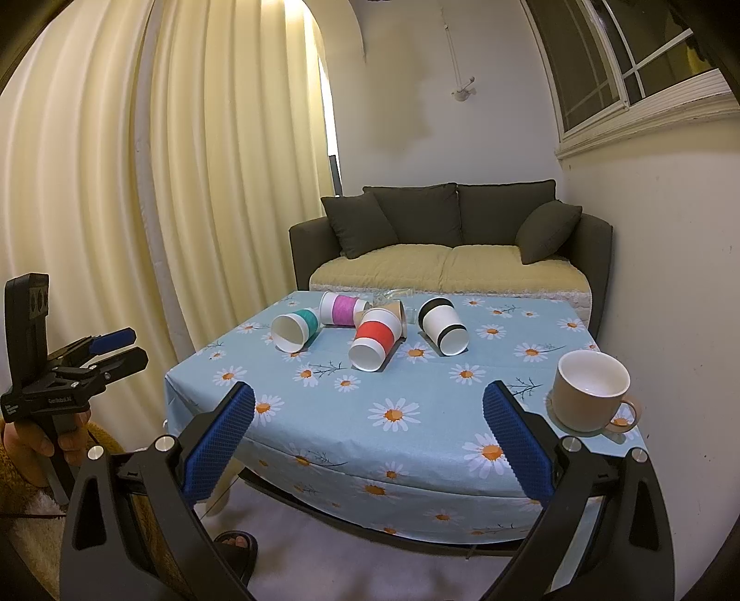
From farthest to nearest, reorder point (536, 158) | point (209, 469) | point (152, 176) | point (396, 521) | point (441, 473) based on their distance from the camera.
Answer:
1. point (536, 158)
2. point (152, 176)
3. point (396, 521)
4. point (441, 473)
5. point (209, 469)

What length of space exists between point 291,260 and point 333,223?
0.35 meters

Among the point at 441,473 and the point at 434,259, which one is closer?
the point at 441,473

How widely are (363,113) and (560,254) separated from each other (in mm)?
1418

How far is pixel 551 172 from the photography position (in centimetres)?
121.7

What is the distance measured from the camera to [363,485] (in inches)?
12.15

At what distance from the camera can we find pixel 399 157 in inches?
61.03

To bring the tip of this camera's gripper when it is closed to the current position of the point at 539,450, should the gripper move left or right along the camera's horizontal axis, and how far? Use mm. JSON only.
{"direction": "right", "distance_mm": 51}

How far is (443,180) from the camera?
149.8 centimetres

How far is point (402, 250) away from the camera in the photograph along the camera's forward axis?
51.78 inches

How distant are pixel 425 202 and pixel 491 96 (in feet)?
2.62

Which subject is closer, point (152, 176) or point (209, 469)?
point (209, 469)

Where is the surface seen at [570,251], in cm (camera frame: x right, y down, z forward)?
(83.5, -22.8, 92.7)

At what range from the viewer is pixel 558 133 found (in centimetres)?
110.0

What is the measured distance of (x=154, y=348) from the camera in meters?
0.78

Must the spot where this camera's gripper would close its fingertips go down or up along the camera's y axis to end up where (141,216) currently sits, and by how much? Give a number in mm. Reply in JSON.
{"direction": "up", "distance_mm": 338}

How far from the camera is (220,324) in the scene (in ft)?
3.64

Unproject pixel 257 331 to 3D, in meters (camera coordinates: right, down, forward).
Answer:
(-0.255, 0.056, 0.626)

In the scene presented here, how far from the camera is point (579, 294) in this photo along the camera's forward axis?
0.79 meters

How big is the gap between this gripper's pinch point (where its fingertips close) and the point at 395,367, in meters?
0.32

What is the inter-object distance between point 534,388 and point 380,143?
166.8 cm

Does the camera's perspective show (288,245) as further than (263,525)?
Yes

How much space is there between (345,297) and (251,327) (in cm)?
25.5

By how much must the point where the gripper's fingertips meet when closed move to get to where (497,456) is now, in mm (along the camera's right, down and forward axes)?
(137, 122, 119)

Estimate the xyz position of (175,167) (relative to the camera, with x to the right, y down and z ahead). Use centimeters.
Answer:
(-72.5, -53.0, 79.7)

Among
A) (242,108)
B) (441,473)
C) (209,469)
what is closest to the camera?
(209,469)

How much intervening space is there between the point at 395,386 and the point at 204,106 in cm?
124.5
